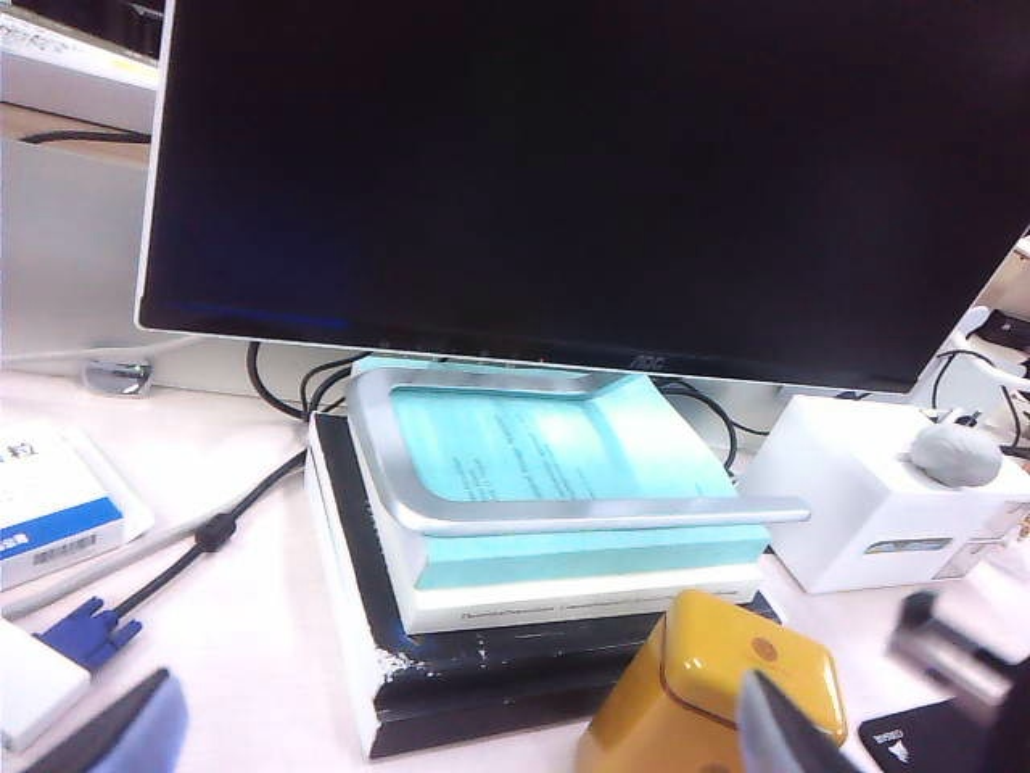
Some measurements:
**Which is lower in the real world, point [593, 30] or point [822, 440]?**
It's point [822, 440].

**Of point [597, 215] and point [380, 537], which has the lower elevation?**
Point [380, 537] is lower.

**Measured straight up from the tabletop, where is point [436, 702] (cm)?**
Its height is 3.0 cm.

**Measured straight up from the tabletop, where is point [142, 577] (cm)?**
It's 0.0 cm up.

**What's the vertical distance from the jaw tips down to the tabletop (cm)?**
The drop is 28.7 cm.

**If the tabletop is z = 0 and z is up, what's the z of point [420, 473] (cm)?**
It's 10.0 cm up.

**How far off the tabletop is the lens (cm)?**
It's 36.7 cm up.

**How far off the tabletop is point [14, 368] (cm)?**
Its height is 0.0 cm.

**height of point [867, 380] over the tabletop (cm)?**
Its height is 19.0 cm.

